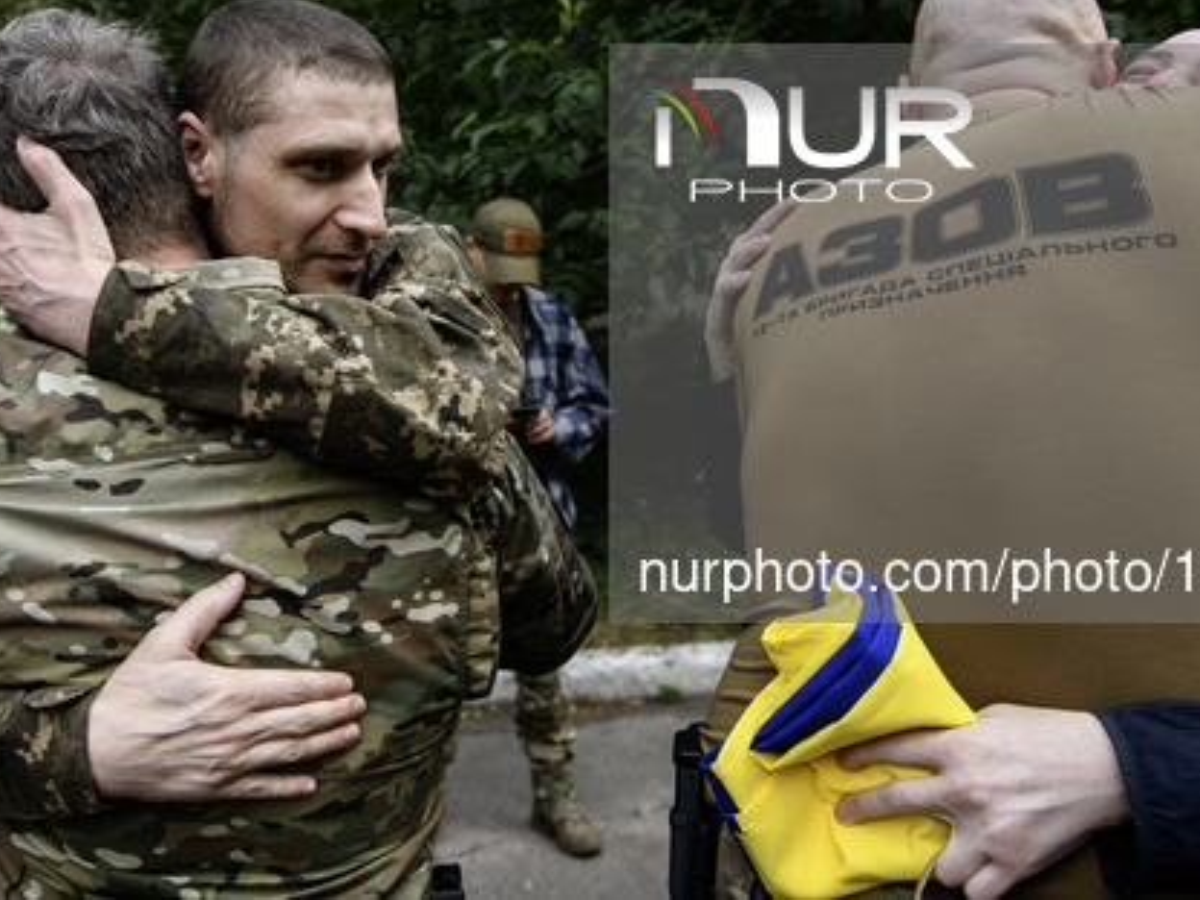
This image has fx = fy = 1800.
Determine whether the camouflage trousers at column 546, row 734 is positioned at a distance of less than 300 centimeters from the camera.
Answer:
No.
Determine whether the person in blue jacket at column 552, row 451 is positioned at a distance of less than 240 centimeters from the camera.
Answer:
No.
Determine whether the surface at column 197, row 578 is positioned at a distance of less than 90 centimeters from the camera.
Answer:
No.
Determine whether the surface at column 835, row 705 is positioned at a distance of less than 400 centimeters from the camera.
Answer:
Yes.
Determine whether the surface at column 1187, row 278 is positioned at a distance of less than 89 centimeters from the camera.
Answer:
No.
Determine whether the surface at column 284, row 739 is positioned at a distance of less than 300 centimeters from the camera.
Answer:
Yes.
